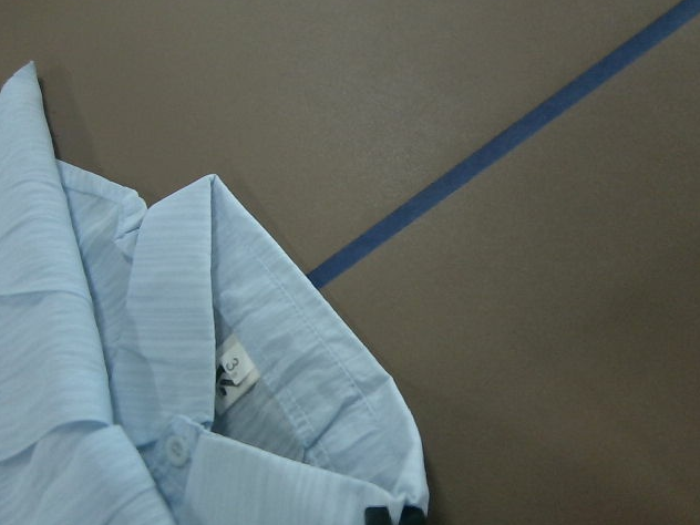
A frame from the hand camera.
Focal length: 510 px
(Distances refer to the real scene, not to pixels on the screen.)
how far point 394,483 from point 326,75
20.3 centimetres.
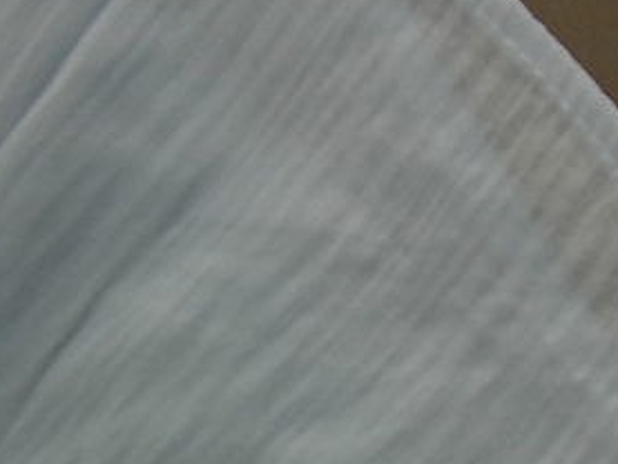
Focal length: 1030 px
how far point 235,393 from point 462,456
3.9 centimetres.
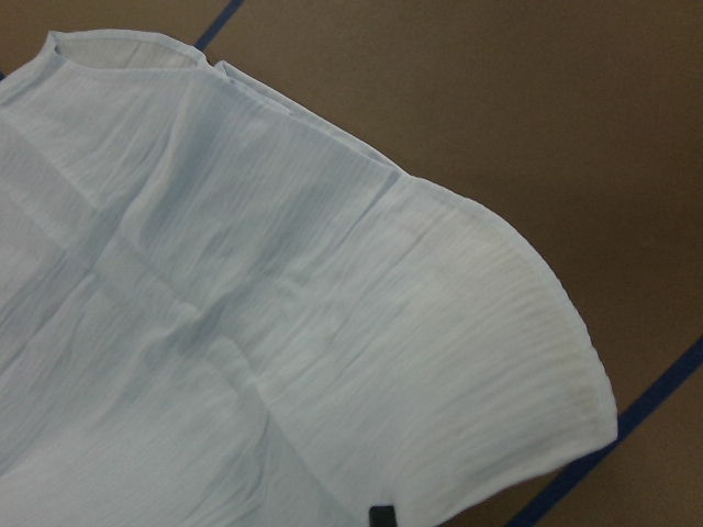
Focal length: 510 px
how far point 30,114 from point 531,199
40.2 centimetres.
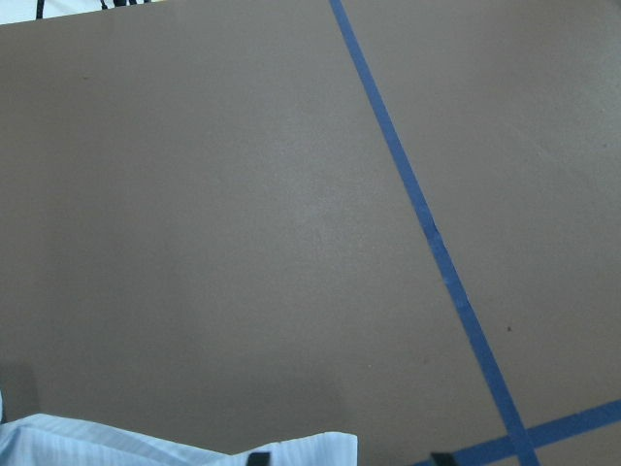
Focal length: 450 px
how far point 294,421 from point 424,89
26.1 centimetres.
